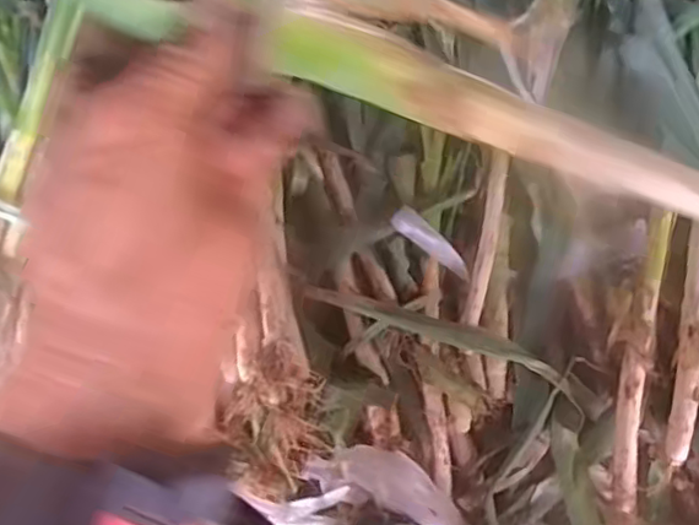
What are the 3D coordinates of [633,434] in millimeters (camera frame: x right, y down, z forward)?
(281, 172, 668)

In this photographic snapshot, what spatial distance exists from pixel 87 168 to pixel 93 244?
20 millimetres

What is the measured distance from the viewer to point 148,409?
224mm

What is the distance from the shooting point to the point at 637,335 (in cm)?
69.6

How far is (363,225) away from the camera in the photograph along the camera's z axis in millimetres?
820

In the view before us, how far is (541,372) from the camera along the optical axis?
2.421 feet

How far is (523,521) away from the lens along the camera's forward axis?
0.704 metres

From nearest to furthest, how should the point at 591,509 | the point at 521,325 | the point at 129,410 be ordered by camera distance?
the point at 129,410 < the point at 591,509 < the point at 521,325

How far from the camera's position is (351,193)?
2.760ft

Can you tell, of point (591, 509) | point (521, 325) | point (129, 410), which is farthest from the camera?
point (521, 325)

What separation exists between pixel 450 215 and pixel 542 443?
0.273 metres

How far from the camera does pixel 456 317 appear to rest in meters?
0.778

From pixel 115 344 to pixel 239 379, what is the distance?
506mm

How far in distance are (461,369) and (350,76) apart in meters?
0.549

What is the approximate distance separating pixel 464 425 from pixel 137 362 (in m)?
0.556

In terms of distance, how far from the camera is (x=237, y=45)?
0.246 m

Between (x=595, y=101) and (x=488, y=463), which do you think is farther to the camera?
(x=595, y=101)

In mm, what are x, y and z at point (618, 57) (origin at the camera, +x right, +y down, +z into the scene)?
(305, -234, 773)

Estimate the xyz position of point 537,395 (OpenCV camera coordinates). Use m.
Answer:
(0.205, 0.145, 0.752)

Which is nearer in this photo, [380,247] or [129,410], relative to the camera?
[129,410]

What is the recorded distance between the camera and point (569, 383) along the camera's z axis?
74.2cm

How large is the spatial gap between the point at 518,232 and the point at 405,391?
0.221 metres

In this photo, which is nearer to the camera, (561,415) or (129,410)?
(129,410)
